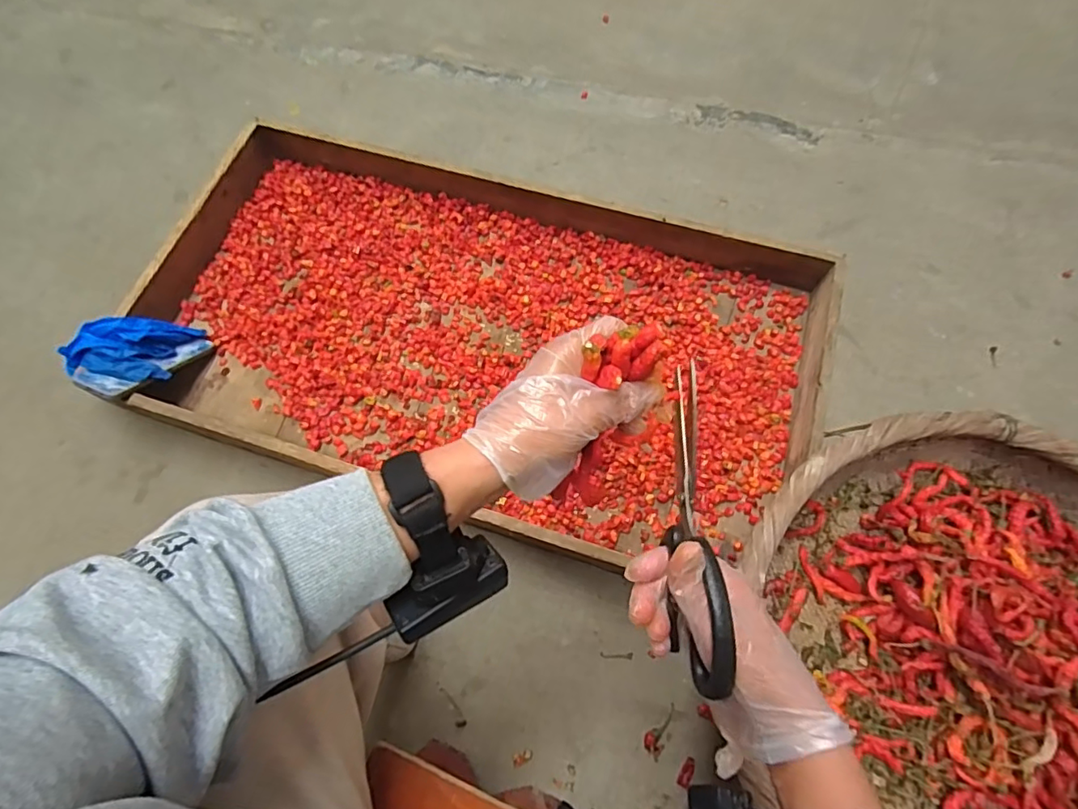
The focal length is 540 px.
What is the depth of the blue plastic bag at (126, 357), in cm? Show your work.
Opposite edges: (72, 381), (205, 330)
True size ~ 20.3 cm
Apparent size = sqrt((205 - 72)**2 + (381 - 330)**2) = 142 px
Distance from the camera = focal length * true size / apparent size = 540 * 20.3 / 142 = 77.2 cm
